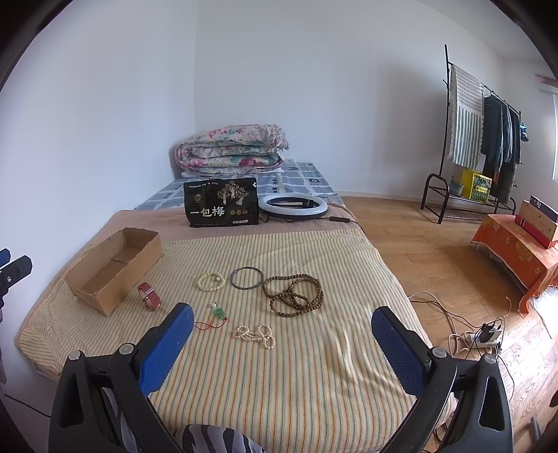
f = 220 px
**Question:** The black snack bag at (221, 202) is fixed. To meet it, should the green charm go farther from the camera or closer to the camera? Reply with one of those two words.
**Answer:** farther

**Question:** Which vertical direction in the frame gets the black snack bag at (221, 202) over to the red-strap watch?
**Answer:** down

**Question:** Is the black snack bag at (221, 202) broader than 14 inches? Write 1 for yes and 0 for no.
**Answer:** 0

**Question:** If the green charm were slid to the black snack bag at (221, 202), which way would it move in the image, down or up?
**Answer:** up

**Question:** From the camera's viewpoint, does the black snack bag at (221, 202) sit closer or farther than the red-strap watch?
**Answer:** farther

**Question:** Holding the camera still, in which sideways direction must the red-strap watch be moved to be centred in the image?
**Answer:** right

